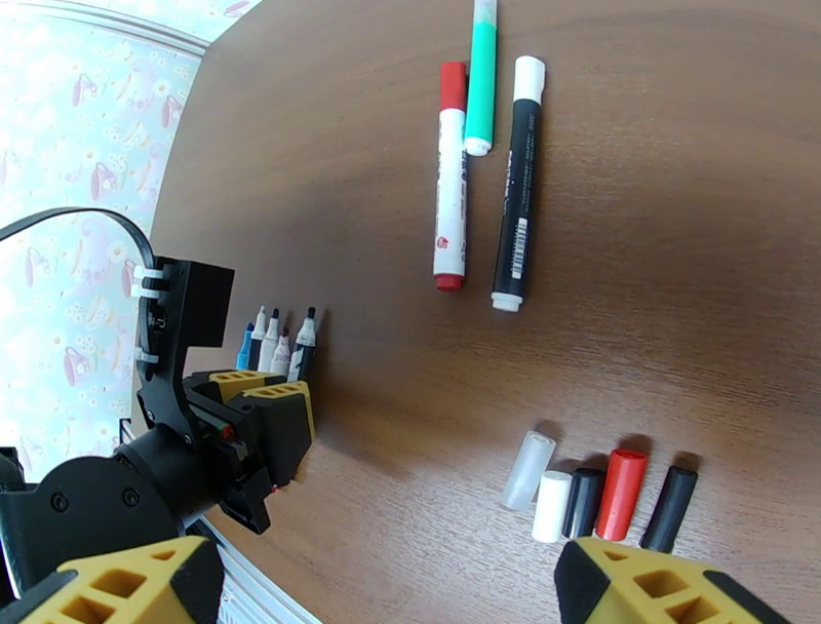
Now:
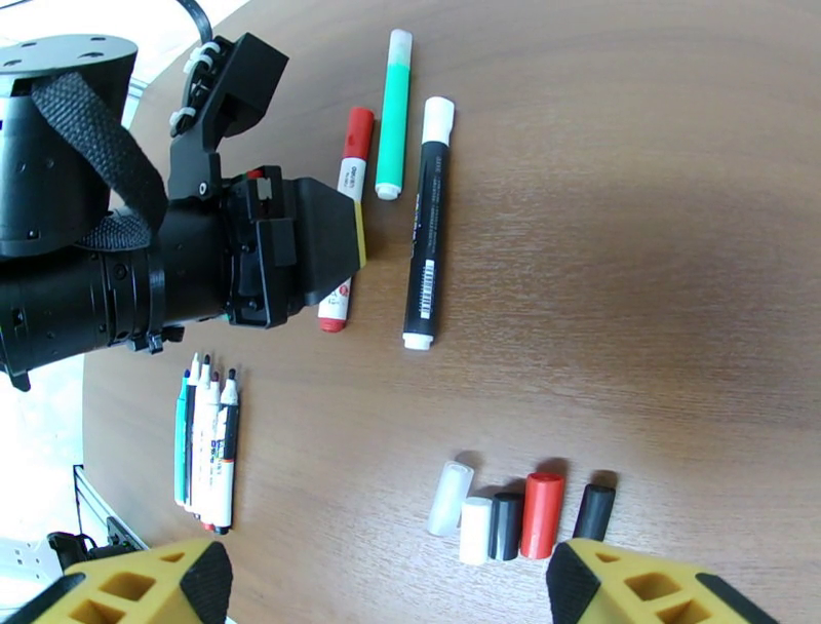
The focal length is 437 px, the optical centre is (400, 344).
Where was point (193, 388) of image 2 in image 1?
[258, 342]
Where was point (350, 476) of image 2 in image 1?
[422, 441]
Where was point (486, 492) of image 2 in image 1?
[567, 466]
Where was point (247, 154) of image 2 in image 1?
[323, 108]
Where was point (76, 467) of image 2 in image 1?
[123, 421]
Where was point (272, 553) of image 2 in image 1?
[328, 518]
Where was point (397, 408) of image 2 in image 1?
[479, 372]
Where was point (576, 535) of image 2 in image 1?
[654, 517]
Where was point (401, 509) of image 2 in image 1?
[474, 479]
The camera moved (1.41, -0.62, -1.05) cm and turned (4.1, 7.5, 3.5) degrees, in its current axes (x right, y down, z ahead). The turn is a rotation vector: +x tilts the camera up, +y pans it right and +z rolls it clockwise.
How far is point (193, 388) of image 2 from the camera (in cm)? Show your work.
Same point in image 1: (258, 342)
Lens distortion: too large to triangulate
Estimated depth ≈ 32.7 cm
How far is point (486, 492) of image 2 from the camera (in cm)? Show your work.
Same point in image 1: (567, 466)
Lens distortion: too large to triangulate
Estimated depth ≈ 20.3 cm
